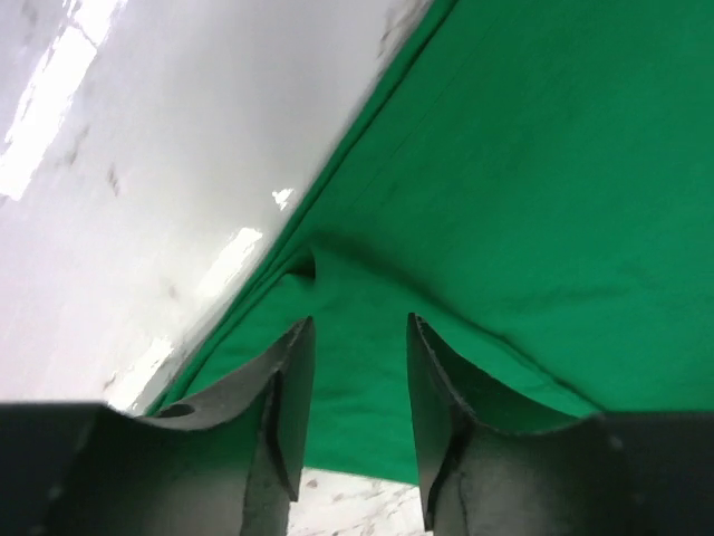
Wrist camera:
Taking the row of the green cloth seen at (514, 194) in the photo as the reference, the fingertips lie below it.
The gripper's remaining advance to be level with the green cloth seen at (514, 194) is 2.3 inches.
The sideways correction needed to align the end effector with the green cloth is 2.5 inches right.
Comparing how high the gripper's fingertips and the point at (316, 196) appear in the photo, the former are lower.
